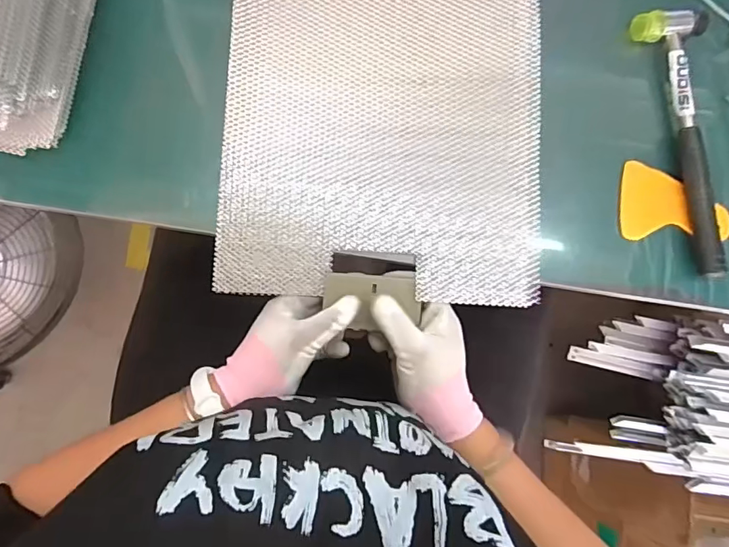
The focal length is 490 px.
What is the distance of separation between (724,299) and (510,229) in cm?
36.2

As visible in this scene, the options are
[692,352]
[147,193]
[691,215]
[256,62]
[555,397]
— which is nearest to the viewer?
[256,62]

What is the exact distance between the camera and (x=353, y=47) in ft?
1.421

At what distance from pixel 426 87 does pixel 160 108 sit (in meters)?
0.448

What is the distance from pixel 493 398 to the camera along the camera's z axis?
0.598m

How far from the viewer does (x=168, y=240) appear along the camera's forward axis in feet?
1.945

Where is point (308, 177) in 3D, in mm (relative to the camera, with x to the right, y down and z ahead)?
(-50, -84, 418)

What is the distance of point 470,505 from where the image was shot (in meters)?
0.287

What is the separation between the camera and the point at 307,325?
394 mm

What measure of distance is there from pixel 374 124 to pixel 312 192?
0.270 feet

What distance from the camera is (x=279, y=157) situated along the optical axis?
41.4cm

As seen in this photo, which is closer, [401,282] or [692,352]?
[401,282]

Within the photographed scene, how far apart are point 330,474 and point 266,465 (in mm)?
40

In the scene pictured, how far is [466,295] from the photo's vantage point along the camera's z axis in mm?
437

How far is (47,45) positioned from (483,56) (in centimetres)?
36.3

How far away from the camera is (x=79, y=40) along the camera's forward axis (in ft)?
1.225

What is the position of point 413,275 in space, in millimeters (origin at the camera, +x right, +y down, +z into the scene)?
(40, 1, 432)

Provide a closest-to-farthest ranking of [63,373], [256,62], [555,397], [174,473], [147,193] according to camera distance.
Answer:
1. [174,473]
2. [256,62]
3. [147,193]
4. [63,373]
5. [555,397]

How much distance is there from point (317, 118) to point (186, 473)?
0.301m

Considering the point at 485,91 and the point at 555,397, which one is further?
the point at 555,397

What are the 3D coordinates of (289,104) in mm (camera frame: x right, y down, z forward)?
(-68, -150, 420)

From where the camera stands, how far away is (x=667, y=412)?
0.644 meters

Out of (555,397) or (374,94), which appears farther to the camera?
(555,397)
